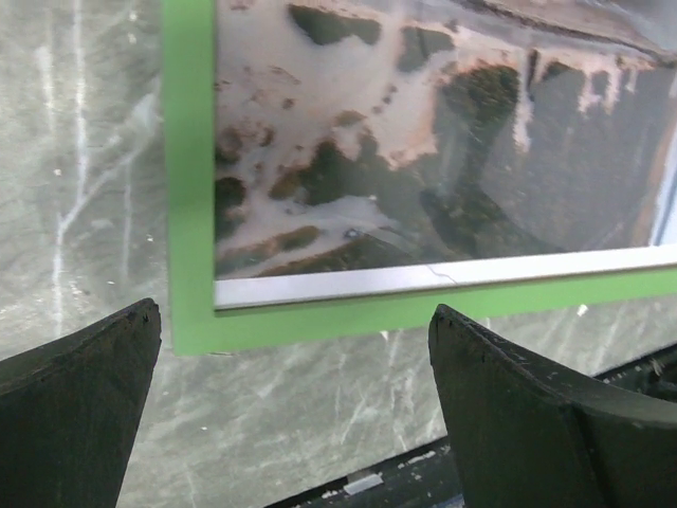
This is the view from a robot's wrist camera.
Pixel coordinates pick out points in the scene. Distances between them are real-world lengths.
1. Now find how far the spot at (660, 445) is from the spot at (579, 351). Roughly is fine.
Around 38 cm.
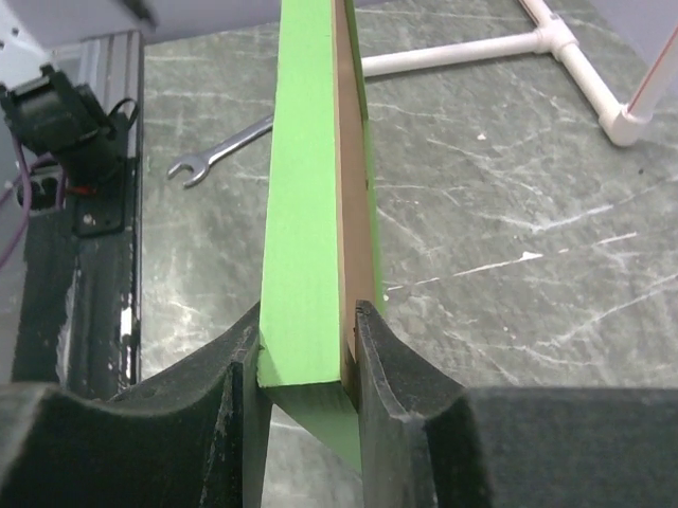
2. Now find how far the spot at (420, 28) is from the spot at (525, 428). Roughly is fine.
Around 77 cm.
